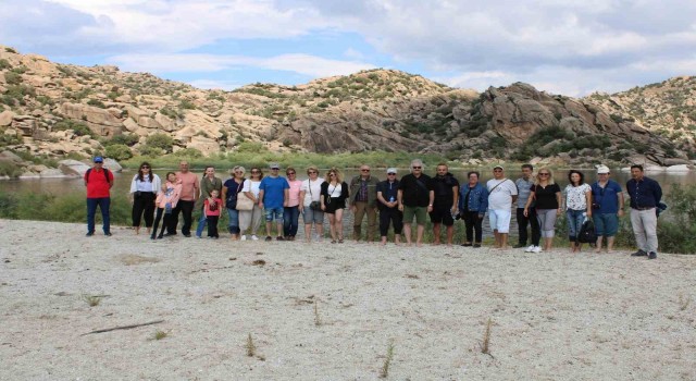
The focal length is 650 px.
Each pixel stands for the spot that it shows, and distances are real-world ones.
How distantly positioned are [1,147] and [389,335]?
5454cm

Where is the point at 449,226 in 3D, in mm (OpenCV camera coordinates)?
(2139, 766, 13594)

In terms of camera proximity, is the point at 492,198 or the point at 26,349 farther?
the point at 492,198

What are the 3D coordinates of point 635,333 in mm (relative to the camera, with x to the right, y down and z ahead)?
(3189, 1586, 7164)

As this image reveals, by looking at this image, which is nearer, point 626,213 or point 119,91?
point 626,213

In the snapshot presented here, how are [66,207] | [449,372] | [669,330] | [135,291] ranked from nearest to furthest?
[449,372]
[669,330]
[135,291]
[66,207]

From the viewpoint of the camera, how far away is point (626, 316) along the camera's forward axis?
785cm

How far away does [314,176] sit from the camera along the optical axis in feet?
44.9

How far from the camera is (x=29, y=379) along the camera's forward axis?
569 centimetres

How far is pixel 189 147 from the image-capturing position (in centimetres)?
6700

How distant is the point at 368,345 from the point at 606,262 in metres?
6.32

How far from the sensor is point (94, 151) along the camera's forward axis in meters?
60.0

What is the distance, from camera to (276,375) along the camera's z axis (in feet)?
19.2

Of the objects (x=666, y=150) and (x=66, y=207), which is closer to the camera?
(x=66, y=207)

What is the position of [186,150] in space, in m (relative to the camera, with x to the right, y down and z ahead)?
(-16.37, -4.02, 65.50)

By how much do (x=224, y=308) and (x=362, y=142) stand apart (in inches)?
2821

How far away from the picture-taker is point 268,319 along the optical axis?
7.59m

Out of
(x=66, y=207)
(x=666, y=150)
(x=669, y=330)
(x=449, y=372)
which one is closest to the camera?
(x=449, y=372)

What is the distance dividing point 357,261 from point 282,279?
6.31 feet

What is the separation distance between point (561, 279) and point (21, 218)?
18.9m

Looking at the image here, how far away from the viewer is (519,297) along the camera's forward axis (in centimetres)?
870

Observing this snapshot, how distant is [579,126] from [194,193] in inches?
2715

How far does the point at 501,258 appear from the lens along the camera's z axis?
11.8 metres
